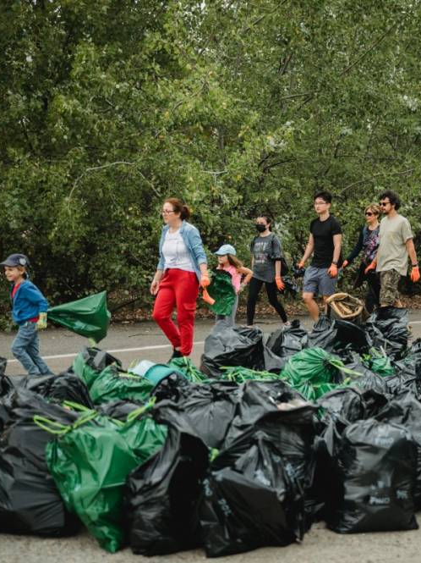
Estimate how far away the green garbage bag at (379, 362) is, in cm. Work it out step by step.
Edges: (369, 350), (392, 375)
Physical size ≈ 28.4 cm
Size in the image = sqrt((392 - 369)^2 + (375 - 350)^2) = 34 px
Focal length ≈ 840 px
Distance = focal length * physical size / size in the image = 840 * 28.4 / 34 = 701.6 cm
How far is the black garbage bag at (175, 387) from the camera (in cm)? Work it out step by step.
Edges: (156, 401), (187, 378)
Physical size ≈ 25.3 cm
Size in the image = sqrt((187 - 156)^2 + (401 - 378)^2) = 39 px
Distance = focal length * physical size / size in the image = 840 * 25.3 / 39 = 544.9 cm
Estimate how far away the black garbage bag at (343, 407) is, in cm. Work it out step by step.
Edges: (317, 405), (364, 405)
Physical size ≈ 30.2 cm
Size in the image = 364 - 317 = 47 px
Distance = focal length * physical size / size in the image = 840 * 30.2 / 47 = 539.7 cm
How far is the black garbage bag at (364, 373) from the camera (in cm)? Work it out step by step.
Edges: (345, 361), (382, 393)
Physical size ≈ 35.8 cm
Size in the image = sqrt((382 - 345)^2 + (393 - 361)^2) = 49 px
Distance = focal length * physical size / size in the image = 840 * 35.8 / 49 = 613.7 cm
